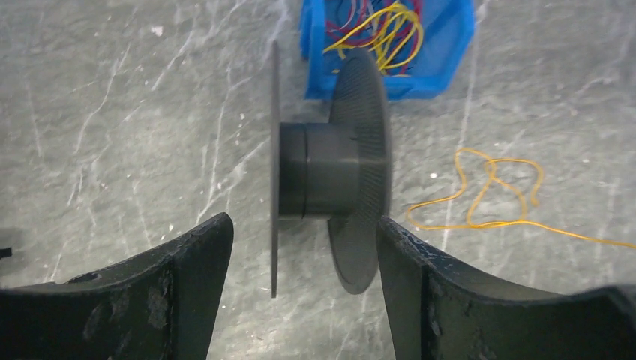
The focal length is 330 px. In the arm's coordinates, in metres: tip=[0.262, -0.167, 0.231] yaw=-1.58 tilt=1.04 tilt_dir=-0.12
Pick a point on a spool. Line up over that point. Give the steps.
Spool: at (330, 155)
Where the gripper would land: (277, 224)
Offset right in the image ≈ 0.032 m
Offset up in the image ≈ 0.050 m
Image right, in the arm's axes = (cos(yaw), sin(yaw)) = (cos(-1.58), sin(-1.58)) = (-0.009, -1.000)
Image up, in the arm's axes = (-sin(yaw), cos(yaw)) = (1.000, -0.009)
Move = offset right × image right + offset up × image up = 0.032 × (-0.009, -1.000) + 0.050 × (1.000, -0.009) = (0.050, -0.032) m
Goal = tip + move = (0.262, -0.167) + (0.050, -0.032) = (0.312, -0.199) m
Distance to move = √(0.050² + (-0.032)²) = 0.059 m
Lined up already (within 0.02 m)? 0.059 ≥ 0.02, so no
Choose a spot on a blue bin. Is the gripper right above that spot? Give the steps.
Blue bin: at (447, 14)
Where the gripper would land: (277, 224)
Offset right in the image ≈ 0.158 m
Offset up in the image ≈ 0.208 m
Image right, in the arm's axes = (cos(yaw), sin(yaw)) = (cos(-1.58), sin(-1.58)) = (-0.009, -1.000)
Image up, in the arm's axes = (-sin(yaw), cos(yaw)) = (1.000, -0.009)
Move = offset right × image right + offset up × image up = 0.158 × (-0.009, -1.000) + 0.208 × (1.000, -0.009) = (0.207, -0.160) m
Goal = tip + move = (0.262, -0.167) + (0.207, -0.160) = (0.469, -0.327) m
Distance to move = √(0.207² + (-0.160)²) = 0.262 m
Lined up (within 0.02 m)? 0.262 ≥ 0.02, so no
